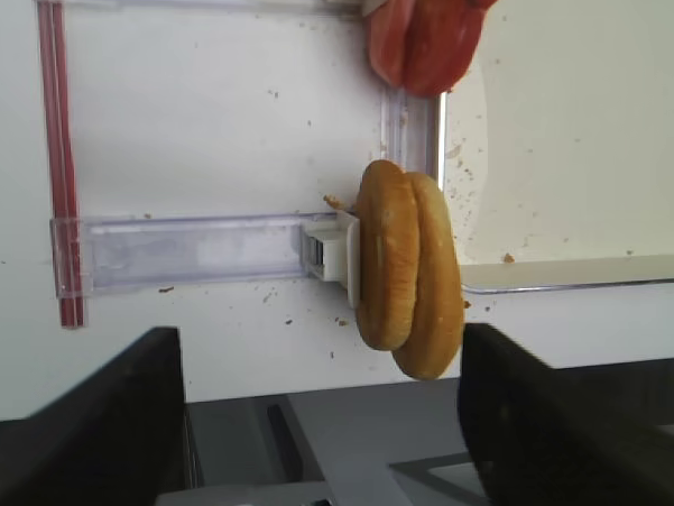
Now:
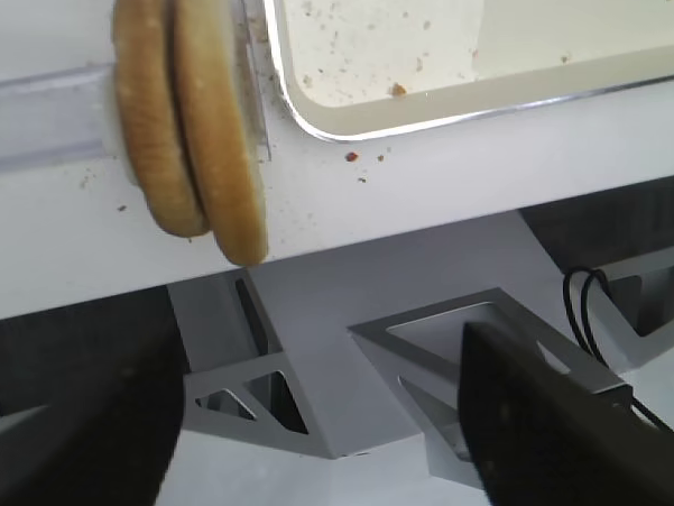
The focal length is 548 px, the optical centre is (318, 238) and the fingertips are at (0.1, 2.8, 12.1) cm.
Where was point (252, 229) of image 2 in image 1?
[453, 350]
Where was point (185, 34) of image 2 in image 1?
[429, 210]
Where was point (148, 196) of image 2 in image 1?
[386, 315]
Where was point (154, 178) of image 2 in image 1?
[398, 303]
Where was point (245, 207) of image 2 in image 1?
[456, 332]
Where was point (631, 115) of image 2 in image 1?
out of view
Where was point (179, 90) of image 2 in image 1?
[423, 246]
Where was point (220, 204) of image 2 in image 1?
[442, 328]
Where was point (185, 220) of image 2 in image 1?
[403, 336]
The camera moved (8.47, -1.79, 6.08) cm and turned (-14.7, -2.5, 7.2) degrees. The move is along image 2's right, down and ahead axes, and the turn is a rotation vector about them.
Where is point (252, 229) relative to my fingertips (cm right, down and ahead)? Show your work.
Same point in image 1: (453, 350)
Lens distortion: small
Corrected for the turn = (453, 350) rotated by (14.7, 2.5, -7.2) degrees = (481, 189)
Shift in x = 481 - 252 = 229 px
Pixels from centre = 481 - 318 = 163 px
Depth = (focal length * move right - pixels from centre * move ahead) / shift = (548 * 8.47 - 163 * 6.08) / 229 = (4641.56 - 991.04) / 229 = 3650.52 / 229 = 15.9 cm
Right of the camera = (x - centre x) * depth / focal length = (252 - 318) * 15.9 / 548 = -1.9 cm
Down from the camera = (y - centre y) * depth / focal length = (229 - 238) * 15.9 / 548 = -0.3 cm
Offset = (right, down, depth) - fingertips = (-1.9, -0.3, 15.9) - (0.1, 2.8, 12.1) = (-2.0, -3.1, 3.8) cm
Between the fingers? no
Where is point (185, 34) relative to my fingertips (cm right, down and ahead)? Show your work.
Same point in image 1: (429, 210)
Lens distortion: small
Corrected for the turn = (429, 210) rotated by (14.7, 2.5, -7.2) degrees = (447, 47)
Shift in x = 447 - 185 = 262 px
Pixels from centre = 447 - 318 = 129 px
Depth = (focal length * move right - pixels from centre * move ahead) / shift = (548 * 8.47 - 129 * 6.08) / 262 = (4641.56 - 784.32) / 262 = 3857.24 / 262 = 14.7 cm
Right of the camera = (x - centre x) * depth / focal length = (185 - 318) * 14.7 / 548 = -3.6 cm
Down from the camera = (y - centre y) * depth / focal length = (34 - 238) * 14.7 / 548 = -5.5 cm
Offset = (right, down, depth) - fingertips = (-3.6, -5.5, 14.7) - (0.1, 2.8, 12.1) = (-3.7, -8.3, 2.6) cm
Between the fingers? no
